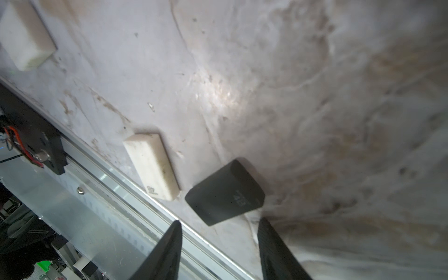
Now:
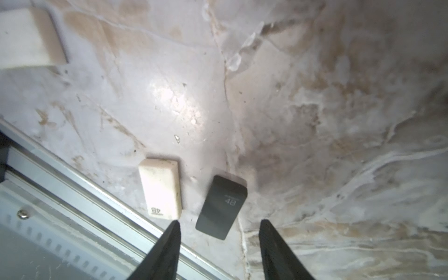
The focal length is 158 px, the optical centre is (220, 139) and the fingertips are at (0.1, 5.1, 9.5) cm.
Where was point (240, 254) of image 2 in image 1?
[255, 250]
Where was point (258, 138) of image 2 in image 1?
[235, 85]
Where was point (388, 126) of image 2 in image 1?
out of view
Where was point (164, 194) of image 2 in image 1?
[151, 171]
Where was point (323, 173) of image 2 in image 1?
[361, 128]
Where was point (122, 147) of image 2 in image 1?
[115, 125]
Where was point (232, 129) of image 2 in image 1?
[200, 80]
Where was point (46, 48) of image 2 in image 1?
[33, 37]
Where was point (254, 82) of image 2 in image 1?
out of view
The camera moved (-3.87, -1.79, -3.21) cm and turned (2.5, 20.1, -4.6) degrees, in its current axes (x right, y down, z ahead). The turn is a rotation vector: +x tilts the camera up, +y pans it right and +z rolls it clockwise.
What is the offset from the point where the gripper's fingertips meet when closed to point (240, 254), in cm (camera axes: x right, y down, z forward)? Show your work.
Match in image 1: (255, 250)
Lens distortion: small
Corrected for the turn = (255, 250) rotated by (-2.5, -20.1, 4.6) degrees = (190, 260)
Parallax in x = 190 − 240 = -50 px
Pixels from centre = 190 − 220 = -30 px
Depth = (focal length × move right − pixels from centre × move ahead) ÷ parallax = (158 × (-3.87) − (-30) × (-3.21)) ÷ (-50) = (-611.46 − 96.3) ÷ (-50) = -707.76 ÷ (-50) = 14.2 cm
Right of the camera ≈ 1.8 cm
Down from the camera ≈ 9.8 cm
Offset = (right, down, depth) − fingertips = (1.8, 9.8, 14.2) − (0.1, 5.1, 9.5) = (1.7, 4.7, 4.7) cm
If I closed now, would that point be between the fingertips? no
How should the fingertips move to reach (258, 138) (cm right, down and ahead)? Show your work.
Match in image 1: (235, 85)
Lens distortion: small
Corrected for the turn = (235, 85) rotated by (-2.5, -20.1, 4.6) degrees = (183, 91)
Parallax in x = 183 − 258 = -75 px
Pixels from centre = 183 − 220 = -37 px
Depth = (focal length × move right − pixels from centre × move ahead) ÷ parallax = (158 × (-3.87) − (-37) × (-3.21)) ÷ (-75) = (-611.46 − 118.77) ÷ (-75) = -730.23 ÷ (-75) = 9.7 cm
Right of the camera = (x − centre x) × depth ÷ focal length = (258 − 220) × 9.7 ÷ 158 = 2.3 cm
Down from the camera = (y − centre y) × depth ÷ focal length = (138 − 139) × 9.7 ÷ 158 = -0.1 cm
Offset = (right, down, depth) − fingertips = (2.3, -0.1, 9.7) − (0.1, 5.1, 9.5) = (2.2, -5.2, 0.2) cm
If I closed now, would that point be between the fingertips? no
